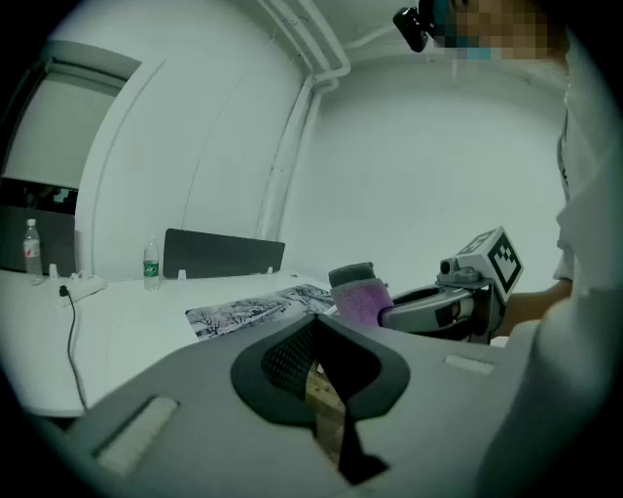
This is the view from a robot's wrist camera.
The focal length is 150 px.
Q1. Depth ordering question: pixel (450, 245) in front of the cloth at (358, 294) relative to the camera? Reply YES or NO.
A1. NO

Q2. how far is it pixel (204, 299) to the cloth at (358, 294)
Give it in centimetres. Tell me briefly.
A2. Straight-line distance, pixel (204, 299) to the cloth at (358, 294): 64.5 centimetres.

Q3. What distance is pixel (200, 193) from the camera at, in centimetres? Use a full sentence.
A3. Along the camera's viewing axis, pixel (200, 193) is 67.5 centimetres out.

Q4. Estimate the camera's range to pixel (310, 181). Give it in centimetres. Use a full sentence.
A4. Relative to the camera, pixel (310, 181) sits at a depth of 128.7 centimetres.

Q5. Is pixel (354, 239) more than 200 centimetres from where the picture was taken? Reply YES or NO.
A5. NO

